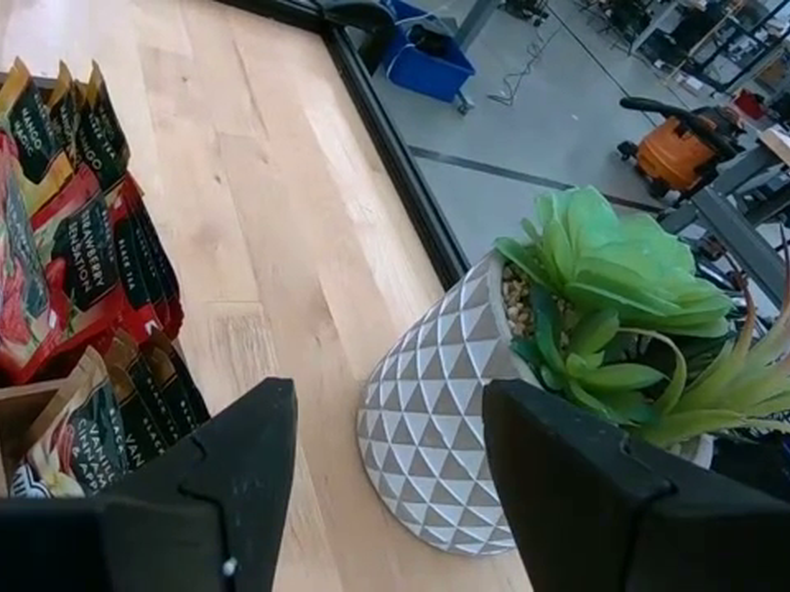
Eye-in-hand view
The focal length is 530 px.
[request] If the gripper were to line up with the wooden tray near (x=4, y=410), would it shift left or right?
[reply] left
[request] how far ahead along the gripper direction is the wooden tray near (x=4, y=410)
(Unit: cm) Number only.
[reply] 5.9
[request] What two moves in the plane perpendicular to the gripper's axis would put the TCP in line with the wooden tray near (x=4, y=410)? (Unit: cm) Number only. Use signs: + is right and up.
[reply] -12.5, -4.3
